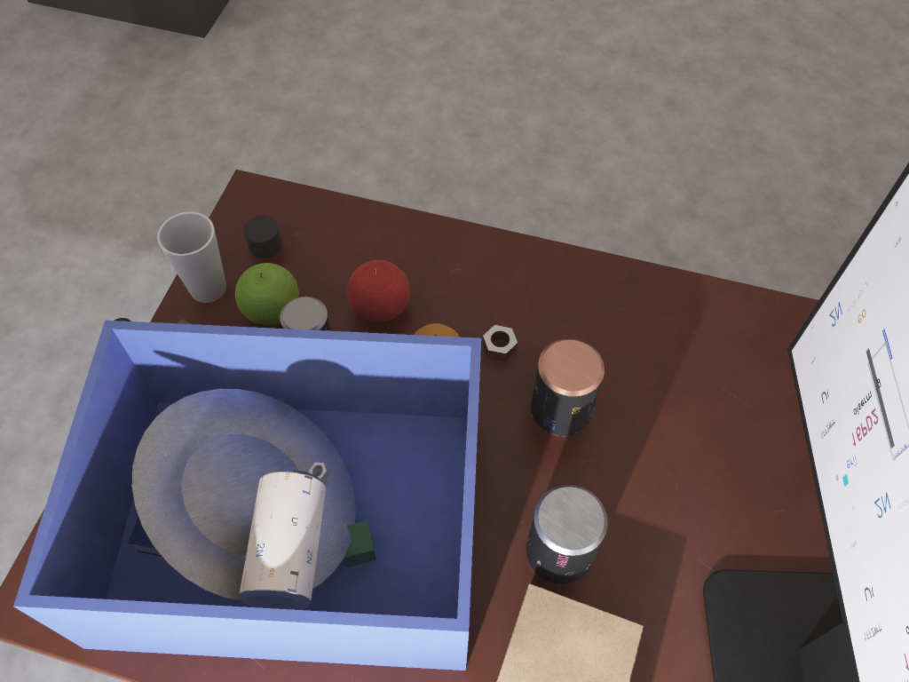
Which would the camera see as farther away: the cube at pixel [359, 544] or the nut at pixel [501, 335]? Answer in a sentence. Answer: Of the cube at pixel [359, 544] and the nut at pixel [501, 335], the more remote from the camera is the nut.
Find the distance between the nut at pixel [501, 335] and the cube at pixel [359, 544]. Answer in a sentence. Answer: As the crow flies, the nut at pixel [501, 335] to the cube at pixel [359, 544] is 32.7 centimeters.
Quick check: how far is the spot at pixel [437, 326] from the spot at pixel [763, 207]? Answer in a sentence. Answer: Going straight from the spot at pixel [437, 326] to the spot at pixel [763, 207] covers 130.7 centimeters.
Looking at this photo, what's the depth of the can at pixel [565, 534]? Answer in a sentence. Answer: The depth at the can at pixel [565, 534] is 84.7 centimeters.
Let me know the depth of the spot at pixel [763, 207]. Answer in a sentence. Answer: Seen from the camera, the spot at pixel [763, 207] lies at a depth of 205.1 centimeters.
